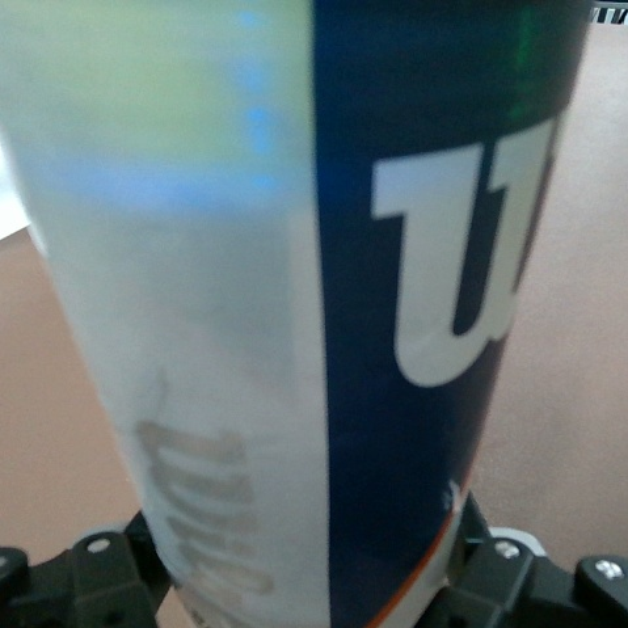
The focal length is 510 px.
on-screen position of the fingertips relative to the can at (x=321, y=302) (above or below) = below
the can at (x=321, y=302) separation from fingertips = 0.123 m
